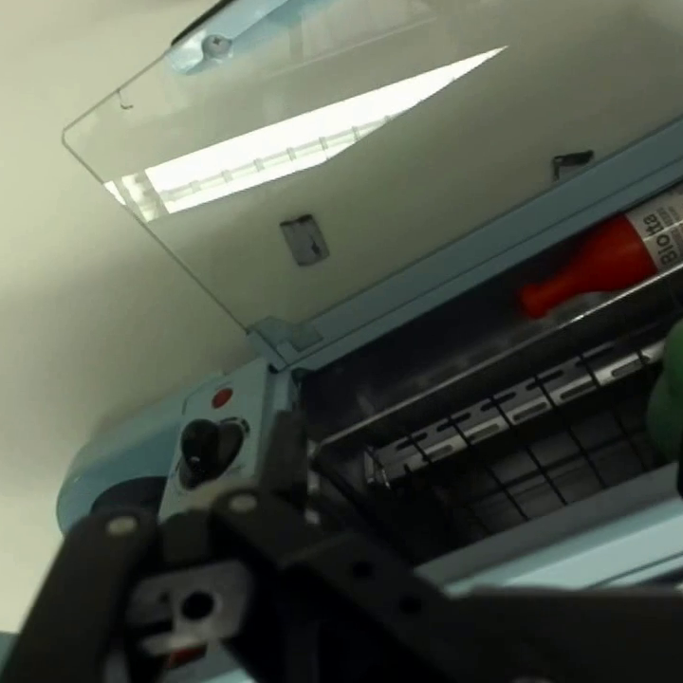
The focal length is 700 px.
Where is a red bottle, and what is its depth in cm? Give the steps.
Location: (658, 233)
Endpoints: (629, 211), (660, 269)
Span in the image = sqrt((660 - 629)**2 + (269 - 211)**2) = 66 px
Physical span ~ 2.9 cm
Depth = focal length * physical span / span in the image = 700 * 2.9 / 66 = 30.8 cm
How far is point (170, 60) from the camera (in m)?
0.301
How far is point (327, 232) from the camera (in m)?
0.356
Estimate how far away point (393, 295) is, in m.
0.340
